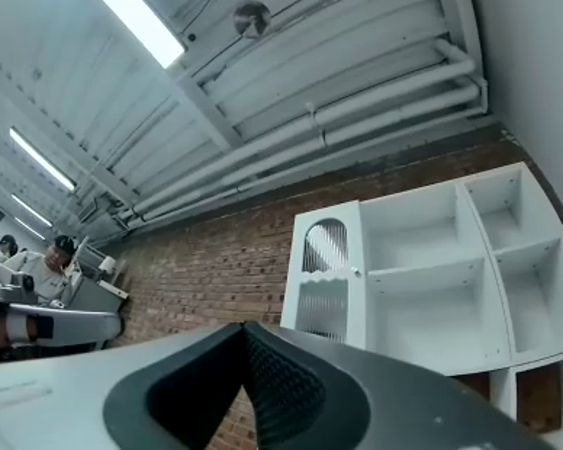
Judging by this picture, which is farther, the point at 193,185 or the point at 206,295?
the point at 193,185

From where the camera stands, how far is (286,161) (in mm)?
1542

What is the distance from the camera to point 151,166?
7.334ft

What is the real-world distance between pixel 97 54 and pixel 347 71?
6.657 feet

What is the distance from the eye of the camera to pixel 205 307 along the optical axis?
1419mm

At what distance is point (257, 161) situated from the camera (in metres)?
1.617

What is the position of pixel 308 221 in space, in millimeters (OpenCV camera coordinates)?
(122, -16, 998)

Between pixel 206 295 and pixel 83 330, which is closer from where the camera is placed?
pixel 83 330

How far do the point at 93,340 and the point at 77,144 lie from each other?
325.4cm

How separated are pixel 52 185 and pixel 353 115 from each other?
4883 millimetres

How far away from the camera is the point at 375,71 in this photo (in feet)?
4.233

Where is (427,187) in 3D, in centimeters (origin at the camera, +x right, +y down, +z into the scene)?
(57.8, -14.1, 79.9)

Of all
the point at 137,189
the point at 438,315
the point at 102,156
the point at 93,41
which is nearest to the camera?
the point at 438,315

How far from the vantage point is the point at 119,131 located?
184.3 cm

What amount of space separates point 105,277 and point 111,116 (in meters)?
1.914

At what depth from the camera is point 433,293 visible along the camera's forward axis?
2.584 feet

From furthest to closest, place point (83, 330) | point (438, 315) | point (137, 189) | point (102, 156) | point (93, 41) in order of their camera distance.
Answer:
point (137, 189)
point (102, 156)
point (93, 41)
point (438, 315)
point (83, 330)

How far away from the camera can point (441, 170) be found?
1.130 m

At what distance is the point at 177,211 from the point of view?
2.173 meters

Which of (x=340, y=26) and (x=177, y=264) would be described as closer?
(x=340, y=26)

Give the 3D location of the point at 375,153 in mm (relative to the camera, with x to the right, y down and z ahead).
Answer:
(654, -488, 1447)

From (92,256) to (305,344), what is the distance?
10.019 feet

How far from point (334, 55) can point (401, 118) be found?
61.1cm
